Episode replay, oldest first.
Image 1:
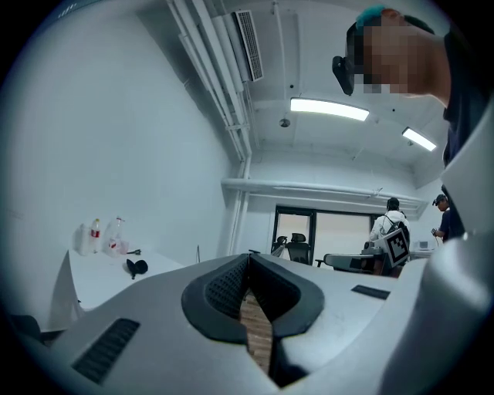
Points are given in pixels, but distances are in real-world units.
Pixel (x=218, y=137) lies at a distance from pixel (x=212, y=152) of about 0.38 metres.
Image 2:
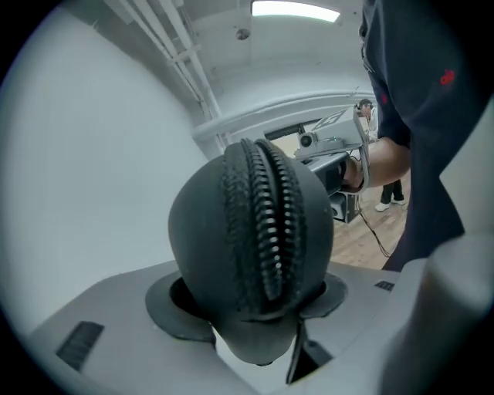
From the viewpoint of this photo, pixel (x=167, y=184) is 0.80 metres away.
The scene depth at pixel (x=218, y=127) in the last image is 1.65 metres.
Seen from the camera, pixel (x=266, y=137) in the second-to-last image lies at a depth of 2.75 metres.
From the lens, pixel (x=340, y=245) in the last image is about 1.12 metres away.
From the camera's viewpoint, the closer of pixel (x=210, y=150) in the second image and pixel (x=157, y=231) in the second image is pixel (x=157, y=231) in the second image.
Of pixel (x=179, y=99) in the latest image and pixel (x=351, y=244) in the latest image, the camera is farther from pixel (x=179, y=99) in the latest image.
